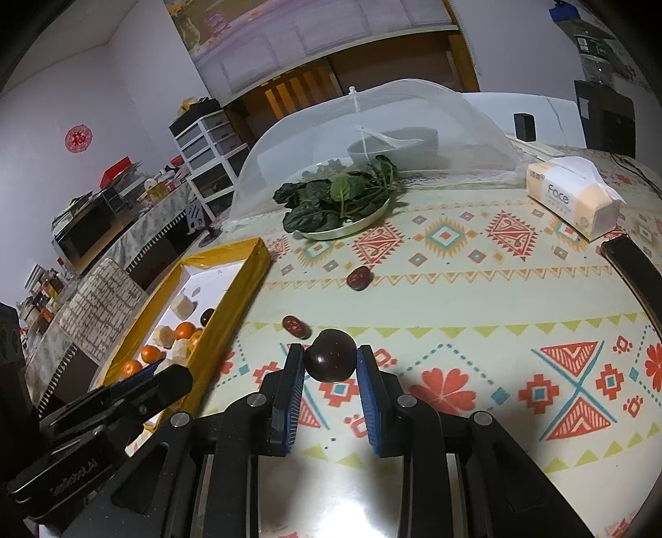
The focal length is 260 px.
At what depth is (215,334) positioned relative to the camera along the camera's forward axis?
273mm

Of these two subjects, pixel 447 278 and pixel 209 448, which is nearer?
pixel 209 448

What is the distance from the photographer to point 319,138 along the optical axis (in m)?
0.525

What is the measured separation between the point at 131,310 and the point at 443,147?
1237mm

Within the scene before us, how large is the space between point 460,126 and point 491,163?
9.0 cm

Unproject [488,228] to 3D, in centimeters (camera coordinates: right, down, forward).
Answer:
(20.9, -7.4, 27.5)

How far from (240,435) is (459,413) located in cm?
15.9

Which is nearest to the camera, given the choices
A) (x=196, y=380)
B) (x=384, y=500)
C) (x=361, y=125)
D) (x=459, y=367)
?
(x=384, y=500)

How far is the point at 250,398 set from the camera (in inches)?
3.03

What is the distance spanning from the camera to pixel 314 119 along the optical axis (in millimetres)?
496

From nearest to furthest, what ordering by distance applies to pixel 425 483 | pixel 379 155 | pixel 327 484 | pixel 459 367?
1. pixel 425 483
2. pixel 327 484
3. pixel 459 367
4. pixel 379 155

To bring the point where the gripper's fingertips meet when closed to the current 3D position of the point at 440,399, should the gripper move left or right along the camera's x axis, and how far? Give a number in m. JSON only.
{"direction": "right", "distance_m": 0.085}

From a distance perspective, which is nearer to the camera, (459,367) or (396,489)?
(396,489)

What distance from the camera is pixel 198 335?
276mm

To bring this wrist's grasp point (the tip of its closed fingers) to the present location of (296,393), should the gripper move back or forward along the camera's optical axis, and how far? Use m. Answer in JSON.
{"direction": "back", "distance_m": 0.041}

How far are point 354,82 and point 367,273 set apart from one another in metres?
1.439

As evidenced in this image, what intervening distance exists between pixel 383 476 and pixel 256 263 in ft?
1.027

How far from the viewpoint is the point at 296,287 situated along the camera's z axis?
0.330 metres

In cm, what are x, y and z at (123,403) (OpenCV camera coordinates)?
(-9.9, 5.7, 8.4)

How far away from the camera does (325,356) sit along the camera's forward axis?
0.382 feet

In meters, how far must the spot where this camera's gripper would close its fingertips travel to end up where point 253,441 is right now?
0.072

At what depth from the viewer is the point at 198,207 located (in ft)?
1.873

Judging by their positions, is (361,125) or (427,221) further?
(361,125)

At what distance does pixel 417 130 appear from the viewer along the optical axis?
1.346 feet

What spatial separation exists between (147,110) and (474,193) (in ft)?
7.875

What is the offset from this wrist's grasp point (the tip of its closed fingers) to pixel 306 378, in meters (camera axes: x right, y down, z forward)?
(-0.020, 0.049, 0.095)

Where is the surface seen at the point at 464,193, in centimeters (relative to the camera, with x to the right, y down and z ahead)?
(22.2, -14.9, 35.0)
